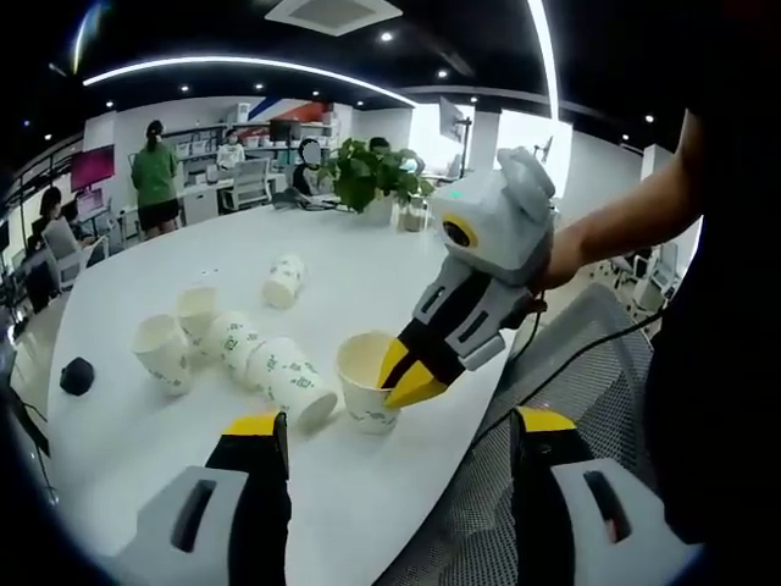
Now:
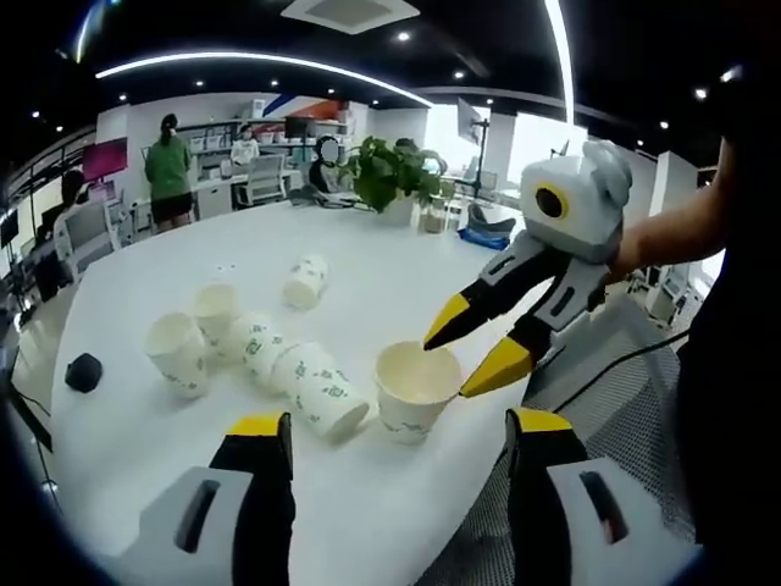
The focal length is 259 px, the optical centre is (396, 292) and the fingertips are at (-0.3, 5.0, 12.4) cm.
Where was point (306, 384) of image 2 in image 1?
[276, 376]
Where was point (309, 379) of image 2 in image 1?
[279, 371]
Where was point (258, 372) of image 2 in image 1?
[234, 367]
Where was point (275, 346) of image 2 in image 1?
[249, 342]
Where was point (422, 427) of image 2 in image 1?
[386, 416]
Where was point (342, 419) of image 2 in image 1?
[308, 408]
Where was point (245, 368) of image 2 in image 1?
[224, 363]
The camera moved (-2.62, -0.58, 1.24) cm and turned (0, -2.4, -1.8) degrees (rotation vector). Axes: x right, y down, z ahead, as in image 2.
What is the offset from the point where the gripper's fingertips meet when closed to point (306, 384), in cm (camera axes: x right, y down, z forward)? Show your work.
Same point in image 1: (276, 376)
Lens distortion: too large to triangulate
Depth ≈ 20.8 cm
Right of the camera ≈ -7.9 cm
Down from the camera ≈ 8.0 cm
Offset = (right, down, depth) − fingertips = (-7.9, 8.0, 20.8) − (-0.3, 5.0, 12.4) = (-7.6, 3.0, 8.4) cm
Between the fingers? no
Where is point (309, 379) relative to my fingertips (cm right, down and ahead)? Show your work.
Same point in image 1: (279, 371)
Lens distortion: too large to triangulate
Depth ≈ 21.1 cm
Right of the camera ≈ -7.7 cm
Down from the camera ≈ 7.6 cm
Offset = (right, down, depth) − fingertips = (-7.7, 7.6, 21.1) − (-0.3, 5.0, 12.4) = (-7.4, 2.6, 8.7) cm
Between the fingers? no
